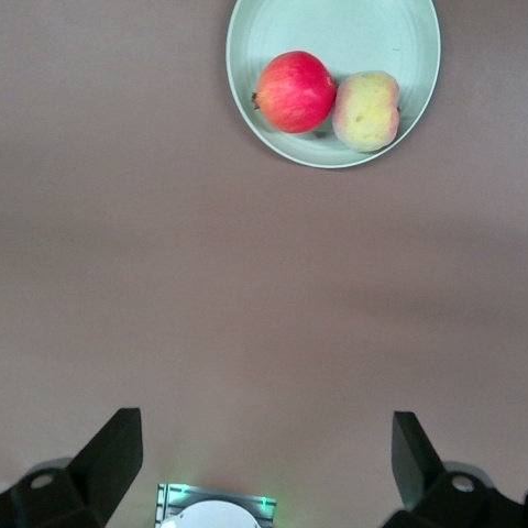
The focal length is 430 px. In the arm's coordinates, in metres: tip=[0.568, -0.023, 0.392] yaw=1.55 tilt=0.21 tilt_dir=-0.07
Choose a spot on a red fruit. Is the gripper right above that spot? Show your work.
Red fruit: pixel (296, 91)
Spot straight below the gripper: (289, 214)
Offset right in the picture ≈ 0.011 m
Offset up in the picture ≈ 0.138 m
Picture right, in the arm's axes = (cos(yaw), sin(yaw)) = (cos(1.55), sin(1.55)) = (0.021, 1.000)
Picture up, in the arm's axes = (-sin(yaw), cos(yaw)) = (-1.000, 0.021)
Move = offset right * picture right + offset up * picture up = 0.011 * (0.021, 1.000) + 0.138 * (-1.000, 0.021) = (-0.138, 0.014) m
Goal = tip + move = (0.568, -0.023) + (-0.138, 0.014) = (0.430, -0.009) m
Length of the move = sqrt((-0.138)^2 + 0.014^2) = 0.139 m
Lined up (within 0.02 m)? 0.139 >= 0.02, so no
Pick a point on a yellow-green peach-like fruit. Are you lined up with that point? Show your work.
Yellow-green peach-like fruit: pixel (365, 109)
Spot straight below the gripper: (289, 214)
Offset right in the picture ≈ 0.080 m
Offset up in the picture ≈ 0.121 m
Picture right, in the arm's axes = (cos(yaw), sin(yaw)) = (cos(1.55), sin(1.55)) = (0.021, 1.000)
Picture up, in the arm's axes = (-sin(yaw), cos(yaw)) = (-1.000, 0.021)
Move = offset right * picture right + offset up * picture up = 0.080 * (0.021, 1.000) + 0.121 * (-1.000, 0.021) = (-0.119, 0.083) m
Goal = tip + move = (0.568, -0.023) + (-0.119, 0.083) = (0.449, 0.060) m
Length of the move = sqrt((-0.119)^2 + 0.083^2) = 0.145 m
Lined up (within 0.02 m)? 0.145 >= 0.02, so no
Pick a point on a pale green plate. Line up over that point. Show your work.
Pale green plate: pixel (341, 30)
Spot straight below the gripper: (289, 214)
Offset right in the picture ≈ 0.061 m
Offset up in the picture ≈ 0.205 m
Picture right, in the arm's axes = (cos(yaw), sin(yaw)) = (cos(1.55), sin(1.55)) = (0.021, 1.000)
Picture up, in the arm's axes = (-sin(yaw), cos(yaw)) = (-1.000, 0.021)
Move = offset right * picture right + offset up * picture up = 0.061 * (0.021, 1.000) + 0.205 * (-1.000, 0.021) = (-0.204, 0.065) m
Goal = tip + move = (0.568, -0.023) + (-0.204, 0.065) = (0.364, 0.042) m
Length of the move = sqrt((-0.204)^2 + 0.065^2) = 0.214 m
Lined up already (within 0.02 m)? 0.214 >= 0.02, so no
